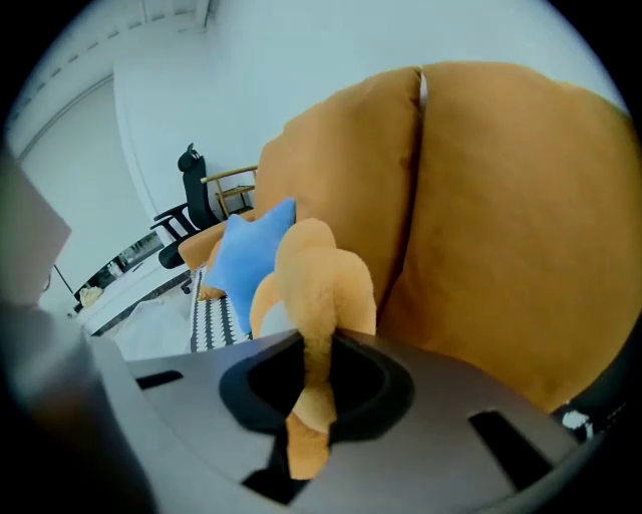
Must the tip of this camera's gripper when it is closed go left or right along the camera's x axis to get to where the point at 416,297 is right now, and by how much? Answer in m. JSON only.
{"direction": "right", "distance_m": 0.139}

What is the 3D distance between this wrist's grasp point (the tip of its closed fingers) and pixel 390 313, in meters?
0.186

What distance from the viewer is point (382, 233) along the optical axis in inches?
9.03

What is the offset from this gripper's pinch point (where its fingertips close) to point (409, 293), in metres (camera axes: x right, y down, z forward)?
(0.136, 0.000, 0.089)

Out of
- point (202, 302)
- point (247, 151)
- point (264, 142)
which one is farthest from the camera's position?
point (247, 151)

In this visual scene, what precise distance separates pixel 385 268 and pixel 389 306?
6.6cm

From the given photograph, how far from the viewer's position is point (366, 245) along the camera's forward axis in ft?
0.815

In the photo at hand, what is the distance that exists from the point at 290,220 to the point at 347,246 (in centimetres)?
19.4

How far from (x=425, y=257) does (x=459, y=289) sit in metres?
0.055

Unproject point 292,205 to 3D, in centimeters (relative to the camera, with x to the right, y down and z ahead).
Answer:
(-7.4, -14.0, 39.9)

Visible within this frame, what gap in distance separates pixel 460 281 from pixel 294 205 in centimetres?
38.9

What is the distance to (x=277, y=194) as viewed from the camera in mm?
498

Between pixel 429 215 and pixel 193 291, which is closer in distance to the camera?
pixel 429 215

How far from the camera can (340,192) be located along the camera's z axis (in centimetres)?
25.7

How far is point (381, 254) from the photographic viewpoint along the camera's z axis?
0.240 metres

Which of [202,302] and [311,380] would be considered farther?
[202,302]

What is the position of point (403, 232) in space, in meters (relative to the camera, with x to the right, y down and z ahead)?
(0.134, -0.038, 0.222)

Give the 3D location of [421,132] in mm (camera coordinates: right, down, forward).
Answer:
(152, -186, 163)

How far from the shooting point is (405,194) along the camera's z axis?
7.95 inches

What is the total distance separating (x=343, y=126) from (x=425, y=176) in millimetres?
173

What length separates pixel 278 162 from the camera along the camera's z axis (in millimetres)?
472

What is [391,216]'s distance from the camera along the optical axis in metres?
0.217

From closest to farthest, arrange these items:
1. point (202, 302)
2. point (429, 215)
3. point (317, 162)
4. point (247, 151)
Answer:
point (429, 215)
point (317, 162)
point (202, 302)
point (247, 151)

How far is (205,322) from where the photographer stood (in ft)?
1.308

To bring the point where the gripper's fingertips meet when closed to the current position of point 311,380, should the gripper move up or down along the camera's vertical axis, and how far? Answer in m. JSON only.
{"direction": "down", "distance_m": 0.042}

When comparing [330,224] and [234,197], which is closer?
[330,224]

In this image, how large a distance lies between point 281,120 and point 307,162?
0.463 meters
